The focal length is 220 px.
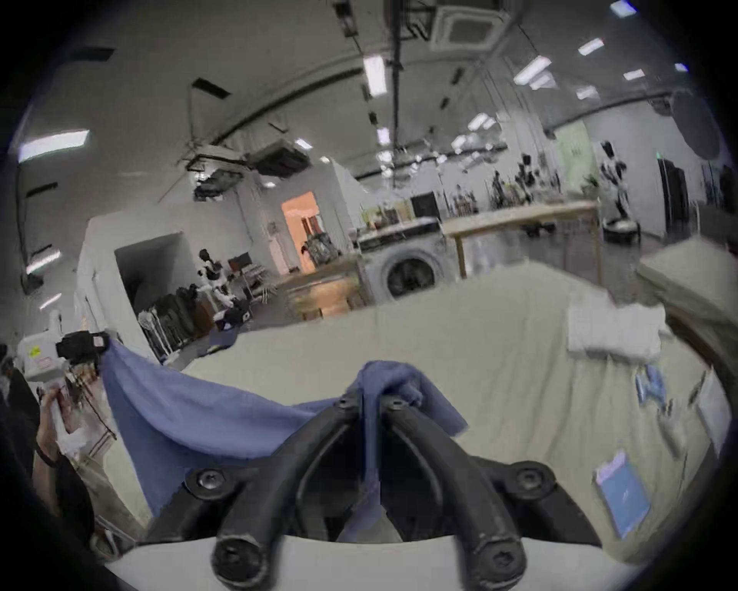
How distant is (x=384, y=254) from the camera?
1.500 meters

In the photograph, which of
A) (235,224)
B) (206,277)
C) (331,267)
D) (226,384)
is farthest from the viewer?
(235,224)

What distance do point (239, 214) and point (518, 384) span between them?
7.373 metres

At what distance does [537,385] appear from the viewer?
1.161ft

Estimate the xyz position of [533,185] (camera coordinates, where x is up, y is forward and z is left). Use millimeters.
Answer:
(2011, 2915, -3010)

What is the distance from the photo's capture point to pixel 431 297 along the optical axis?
94.7 cm

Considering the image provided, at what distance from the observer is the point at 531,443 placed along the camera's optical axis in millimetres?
252

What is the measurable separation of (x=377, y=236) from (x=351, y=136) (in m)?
7.717

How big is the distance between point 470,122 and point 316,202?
6.333m

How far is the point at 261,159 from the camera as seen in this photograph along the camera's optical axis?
4315 millimetres

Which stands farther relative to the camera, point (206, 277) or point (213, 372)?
point (206, 277)

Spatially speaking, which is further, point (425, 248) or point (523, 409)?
point (425, 248)

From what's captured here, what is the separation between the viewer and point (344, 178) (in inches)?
262.24

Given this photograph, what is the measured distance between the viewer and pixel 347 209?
6114 mm

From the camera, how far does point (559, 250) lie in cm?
242.6

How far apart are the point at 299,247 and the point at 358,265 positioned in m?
5.889

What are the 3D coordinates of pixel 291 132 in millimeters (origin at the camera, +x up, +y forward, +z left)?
(6080, 6345, 2896)

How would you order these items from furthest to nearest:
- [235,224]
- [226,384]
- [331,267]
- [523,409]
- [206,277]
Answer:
1. [235,224]
2. [206,277]
3. [331,267]
4. [226,384]
5. [523,409]

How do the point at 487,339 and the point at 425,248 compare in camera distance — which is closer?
the point at 487,339

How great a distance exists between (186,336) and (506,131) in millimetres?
9849

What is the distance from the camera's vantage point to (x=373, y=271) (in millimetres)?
1561

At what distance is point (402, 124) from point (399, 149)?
1009 mm

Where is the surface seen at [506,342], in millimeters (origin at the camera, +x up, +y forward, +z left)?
(-127, 516, -379)
